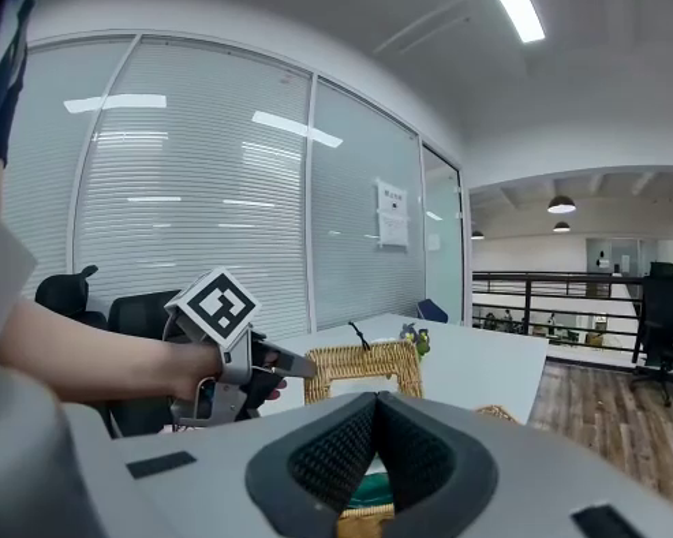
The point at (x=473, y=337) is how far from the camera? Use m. 0.751 m
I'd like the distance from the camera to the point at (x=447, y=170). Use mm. 2127 mm
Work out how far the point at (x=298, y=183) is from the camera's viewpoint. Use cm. 111.3 cm
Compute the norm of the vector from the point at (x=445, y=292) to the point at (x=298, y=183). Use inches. 68.5 in
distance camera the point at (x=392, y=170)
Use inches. 60.2 in
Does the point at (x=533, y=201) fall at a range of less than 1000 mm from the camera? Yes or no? no
